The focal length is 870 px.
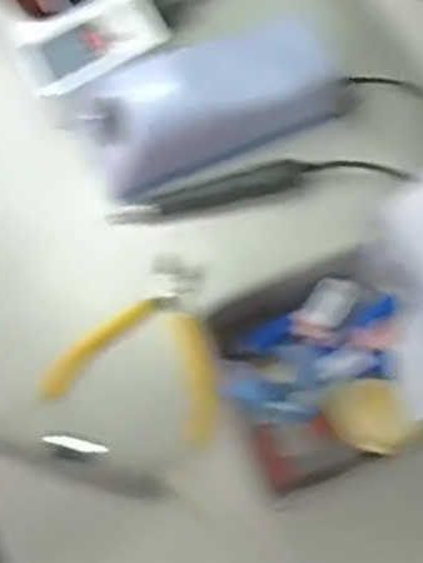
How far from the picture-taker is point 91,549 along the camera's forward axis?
2.173 feet

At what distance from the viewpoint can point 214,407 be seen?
683 mm

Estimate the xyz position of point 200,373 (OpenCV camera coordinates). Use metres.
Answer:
(-0.008, 0.071, 0.686)

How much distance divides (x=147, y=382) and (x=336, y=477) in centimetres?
16.0

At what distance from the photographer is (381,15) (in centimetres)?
100.1

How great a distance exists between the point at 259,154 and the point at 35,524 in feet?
1.15

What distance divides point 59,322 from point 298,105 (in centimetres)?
27.1

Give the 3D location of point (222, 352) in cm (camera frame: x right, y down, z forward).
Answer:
(0.8, 5.2, 66.2)

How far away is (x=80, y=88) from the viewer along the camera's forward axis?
722mm

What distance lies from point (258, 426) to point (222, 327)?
86 mm

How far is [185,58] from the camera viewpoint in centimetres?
70.5

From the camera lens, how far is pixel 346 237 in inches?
27.95

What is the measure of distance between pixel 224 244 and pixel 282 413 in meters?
0.16

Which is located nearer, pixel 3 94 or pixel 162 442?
pixel 162 442

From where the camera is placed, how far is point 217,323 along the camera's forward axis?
2.171 ft

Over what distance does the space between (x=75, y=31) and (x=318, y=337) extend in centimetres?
33.1

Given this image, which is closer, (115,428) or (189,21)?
(115,428)

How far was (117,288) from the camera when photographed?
0.71 m

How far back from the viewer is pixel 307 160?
756 millimetres

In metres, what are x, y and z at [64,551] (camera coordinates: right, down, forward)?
(-0.109, 0.199, 0.663)
